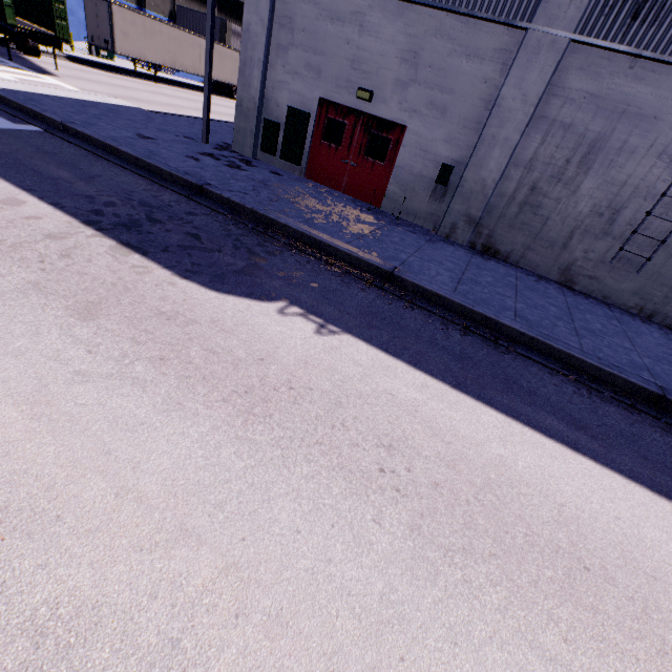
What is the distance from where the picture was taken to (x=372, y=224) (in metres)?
9.25

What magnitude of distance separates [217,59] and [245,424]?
38.5 meters

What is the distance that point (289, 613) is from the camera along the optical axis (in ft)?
7.09

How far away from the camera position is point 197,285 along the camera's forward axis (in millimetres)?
4957

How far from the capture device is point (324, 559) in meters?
2.47

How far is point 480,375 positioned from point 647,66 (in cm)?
814

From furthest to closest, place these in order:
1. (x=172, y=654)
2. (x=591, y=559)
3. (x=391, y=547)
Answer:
1. (x=591, y=559)
2. (x=391, y=547)
3. (x=172, y=654)

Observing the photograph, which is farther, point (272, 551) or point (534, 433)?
point (534, 433)

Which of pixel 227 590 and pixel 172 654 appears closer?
pixel 172 654

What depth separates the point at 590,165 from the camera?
8.29 m

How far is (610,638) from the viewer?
2559mm

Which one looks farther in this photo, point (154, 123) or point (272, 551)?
point (154, 123)

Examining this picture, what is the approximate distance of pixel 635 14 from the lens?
276 inches

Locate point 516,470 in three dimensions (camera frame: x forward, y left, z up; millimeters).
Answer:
(3686, -1975, -1480)

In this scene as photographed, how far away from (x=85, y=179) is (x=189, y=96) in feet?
81.7

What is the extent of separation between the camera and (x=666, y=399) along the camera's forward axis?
5.57 m

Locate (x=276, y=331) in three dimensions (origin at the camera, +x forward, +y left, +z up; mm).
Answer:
(4566, 806, 64)

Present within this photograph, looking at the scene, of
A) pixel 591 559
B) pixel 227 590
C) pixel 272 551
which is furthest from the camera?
pixel 591 559

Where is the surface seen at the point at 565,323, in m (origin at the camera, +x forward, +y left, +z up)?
(7.03, -4.80, 0.25)

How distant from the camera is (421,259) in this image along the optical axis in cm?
789

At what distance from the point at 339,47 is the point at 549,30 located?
5309mm

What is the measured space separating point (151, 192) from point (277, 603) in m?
8.10

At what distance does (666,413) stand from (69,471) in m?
7.97
